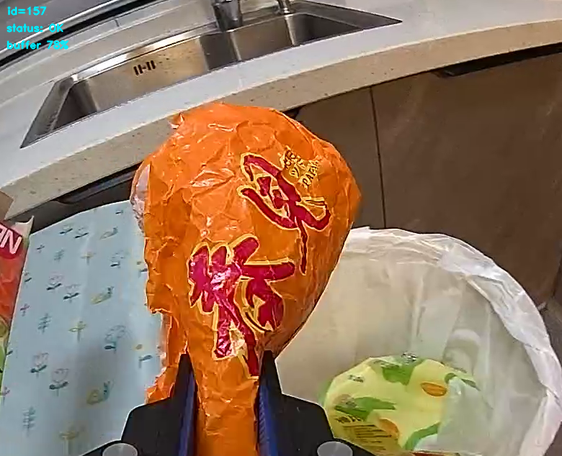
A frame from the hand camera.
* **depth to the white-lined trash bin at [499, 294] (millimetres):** 293
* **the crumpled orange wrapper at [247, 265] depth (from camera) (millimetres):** 112
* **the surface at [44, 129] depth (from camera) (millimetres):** 589
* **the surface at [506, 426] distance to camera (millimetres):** 268
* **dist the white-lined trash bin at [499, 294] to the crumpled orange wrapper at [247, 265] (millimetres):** 249
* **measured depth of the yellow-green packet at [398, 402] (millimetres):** 332
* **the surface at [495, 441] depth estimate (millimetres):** 275
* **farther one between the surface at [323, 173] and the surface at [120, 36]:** surface at [120, 36]
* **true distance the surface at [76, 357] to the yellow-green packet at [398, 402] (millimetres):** 252
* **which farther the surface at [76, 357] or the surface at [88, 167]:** surface at [88, 167]
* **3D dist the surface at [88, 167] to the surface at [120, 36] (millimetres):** 581
